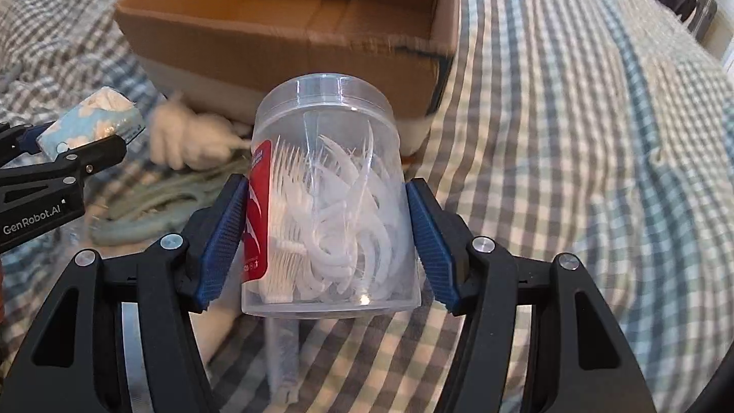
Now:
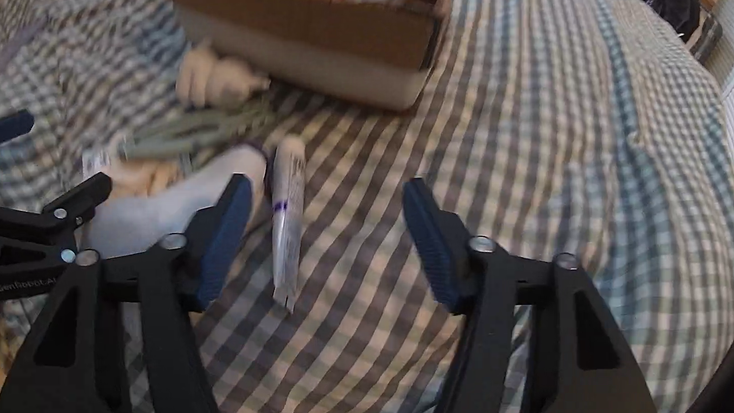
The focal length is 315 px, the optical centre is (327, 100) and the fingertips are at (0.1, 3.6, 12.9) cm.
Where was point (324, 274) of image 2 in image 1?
[329, 359]
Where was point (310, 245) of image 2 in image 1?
[310, 329]
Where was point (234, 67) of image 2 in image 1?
[210, 124]
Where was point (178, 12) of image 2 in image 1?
[142, 63]
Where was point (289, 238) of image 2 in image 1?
[284, 329]
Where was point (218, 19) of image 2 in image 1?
[185, 70]
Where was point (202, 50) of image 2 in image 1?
[174, 104]
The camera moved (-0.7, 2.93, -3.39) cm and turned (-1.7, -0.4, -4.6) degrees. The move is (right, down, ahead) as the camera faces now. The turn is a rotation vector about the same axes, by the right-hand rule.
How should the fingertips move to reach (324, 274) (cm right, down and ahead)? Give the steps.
Same point in image 1: (329, 359)
Lens distortion: too large to triangulate
Depth ~ 15.4 cm
Right of the camera ~ -0.2 cm
Down from the camera ~ 9.6 cm
Offset = (right, down, depth) - fingertips = (-0.2, 9.6, 15.4) - (0.1, 3.6, 12.9) = (-0.3, 6.0, 2.5) cm
Between the fingers? no
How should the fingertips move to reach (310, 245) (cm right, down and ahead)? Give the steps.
Same point in image 1: (310, 329)
Lens distortion: too large to triangulate
Depth ~ 16.8 cm
Right of the camera ~ -1.0 cm
Down from the camera ~ 8.4 cm
Offset = (right, down, depth) - fingertips = (-1.0, 8.4, 16.8) - (0.1, 3.6, 12.9) = (-1.1, 4.8, 3.9) cm
Between the fingers? no
